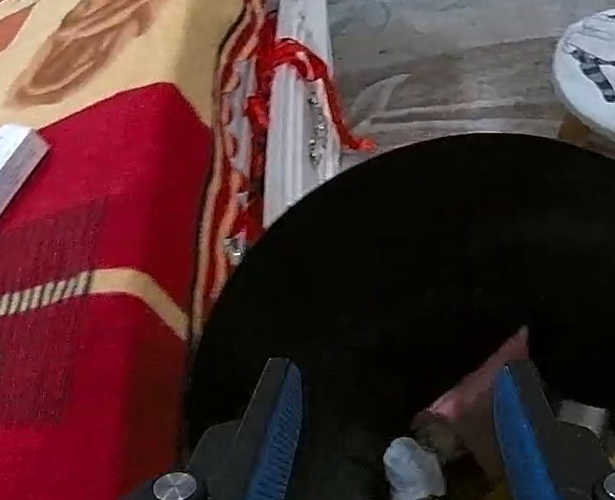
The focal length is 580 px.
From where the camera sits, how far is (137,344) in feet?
0.740

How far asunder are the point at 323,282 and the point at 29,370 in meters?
0.139

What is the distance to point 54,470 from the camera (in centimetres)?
19.5

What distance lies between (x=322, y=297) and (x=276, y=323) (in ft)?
0.090

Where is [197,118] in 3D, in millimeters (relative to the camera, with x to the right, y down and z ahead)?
(-66, -77, 332)

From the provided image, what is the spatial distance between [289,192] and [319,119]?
0.185 m

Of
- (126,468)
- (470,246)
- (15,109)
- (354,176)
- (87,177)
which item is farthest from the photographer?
(15,109)

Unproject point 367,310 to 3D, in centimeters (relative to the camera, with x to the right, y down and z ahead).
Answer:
(2.9, 3.0, 28.0)

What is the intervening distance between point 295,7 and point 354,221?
0.633 metres

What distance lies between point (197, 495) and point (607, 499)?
0.059 m

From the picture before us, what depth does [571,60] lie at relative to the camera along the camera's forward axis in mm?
658

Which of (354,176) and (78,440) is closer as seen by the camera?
(78,440)

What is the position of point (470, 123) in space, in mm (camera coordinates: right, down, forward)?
(255, -200, 871)

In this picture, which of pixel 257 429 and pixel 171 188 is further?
pixel 171 188

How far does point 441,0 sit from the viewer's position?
3.587 feet

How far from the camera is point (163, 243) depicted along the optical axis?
0.872ft

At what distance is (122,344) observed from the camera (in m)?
0.222

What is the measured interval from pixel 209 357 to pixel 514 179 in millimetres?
143

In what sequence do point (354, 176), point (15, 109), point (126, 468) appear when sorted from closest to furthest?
point (126, 468), point (354, 176), point (15, 109)

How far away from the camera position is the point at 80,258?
25.5cm

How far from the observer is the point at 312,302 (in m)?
0.260

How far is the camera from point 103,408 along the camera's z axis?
20.5 centimetres

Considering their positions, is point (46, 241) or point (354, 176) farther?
point (46, 241)
